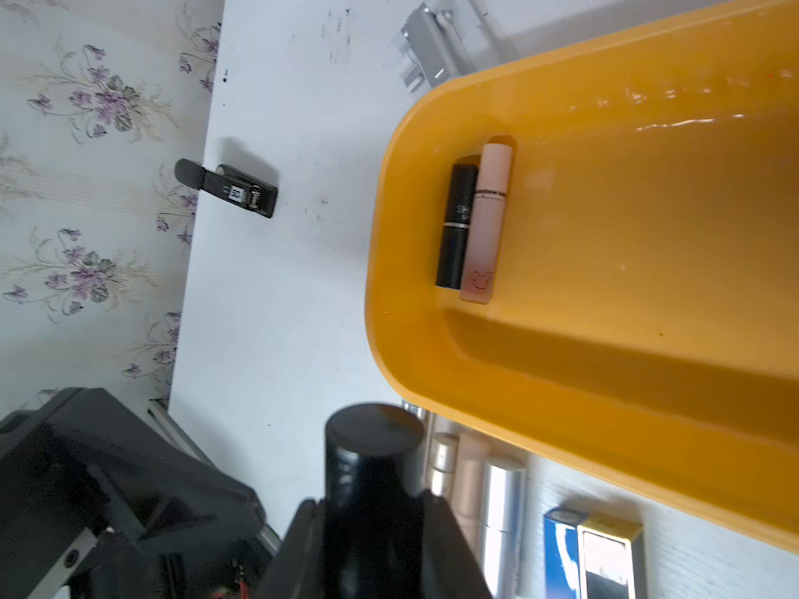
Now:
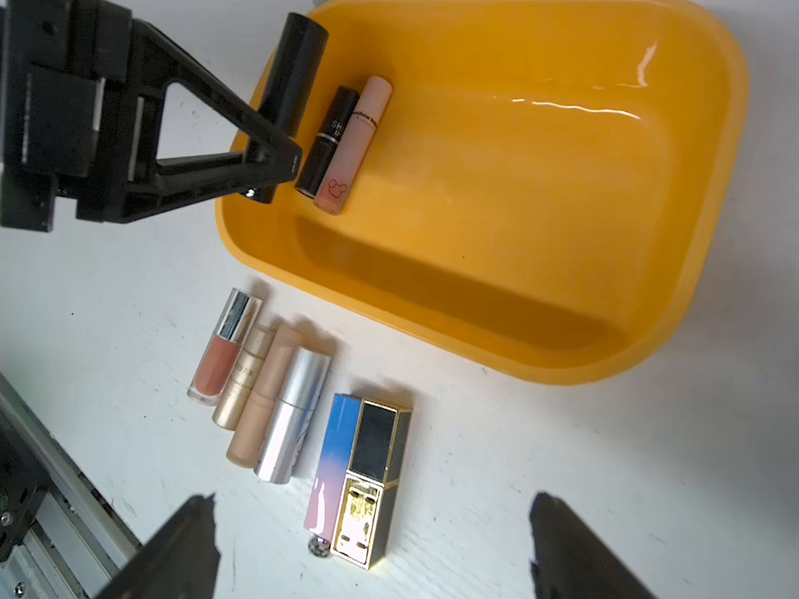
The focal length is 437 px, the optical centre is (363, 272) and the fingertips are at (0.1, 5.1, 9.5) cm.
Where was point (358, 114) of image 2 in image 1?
[482, 192]
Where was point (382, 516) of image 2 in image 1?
out of view
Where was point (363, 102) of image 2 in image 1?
[484, 177]
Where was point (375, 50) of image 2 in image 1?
[483, 118]
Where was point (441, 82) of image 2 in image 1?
[569, 126]
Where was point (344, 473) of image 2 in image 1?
out of view
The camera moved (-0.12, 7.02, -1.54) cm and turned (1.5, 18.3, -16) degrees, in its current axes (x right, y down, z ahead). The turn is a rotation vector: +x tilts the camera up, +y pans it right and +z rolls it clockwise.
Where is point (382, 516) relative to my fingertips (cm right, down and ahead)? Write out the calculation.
Match in image 1: out of view, so can't triangulate
Estimated depth: about 22.4 cm
Right of the camera: about 0.9 cm
Down from the camera: about 11.7 cm
From the fingertips = (right, down, depth) - fingertips = (0.9, 11.7, 22.4) - (0.1, 5.1, 9.5) = (0.8, 6.6, 12.9) cm
Between the fingers? no
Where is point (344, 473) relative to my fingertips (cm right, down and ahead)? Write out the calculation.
Match in image 1: out of view, so can't triangulate
Estimated depth: about 23.4 cm
Right of the camera: about -1.1 cm
Down from the camera: about 10.1 cm
From the fingertips = (right, down, depth) - fingertips = (-1.1, 10.1, 23.4) - (0.1, 5.1, 9.5) = (-1.2, 5.0, 13.9) cm
Between the fingers? no
